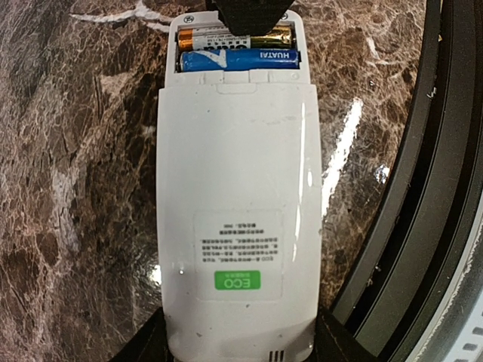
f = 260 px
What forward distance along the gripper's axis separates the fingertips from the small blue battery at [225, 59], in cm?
roughly 3.1 cm
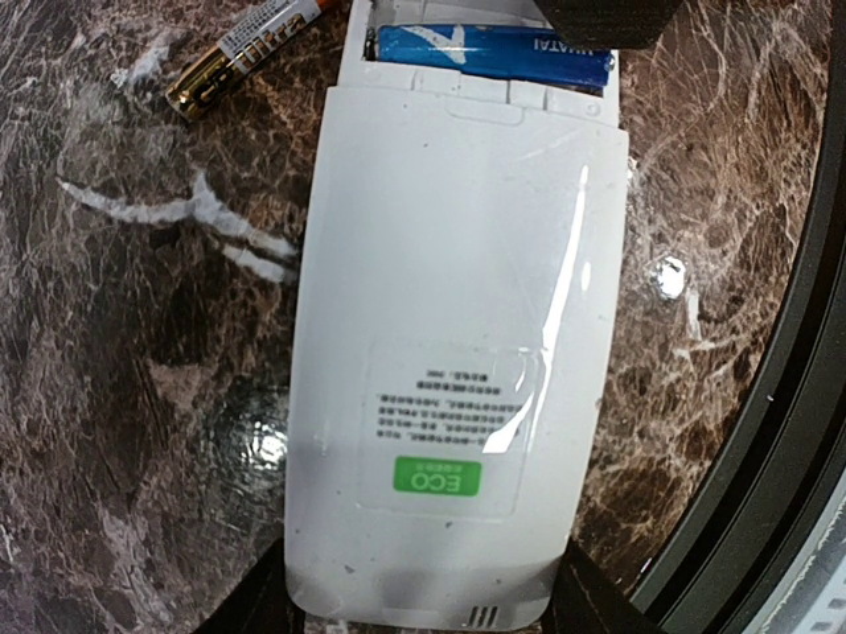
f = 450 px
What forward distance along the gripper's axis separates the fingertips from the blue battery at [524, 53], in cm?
roughly 2.0 cm
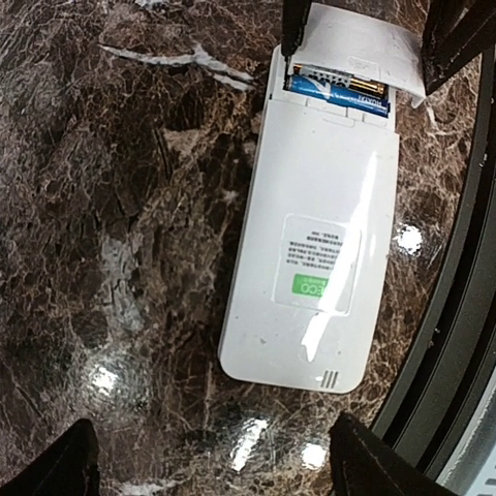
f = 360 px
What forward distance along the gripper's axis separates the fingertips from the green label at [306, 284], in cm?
roughly 4.0 cm
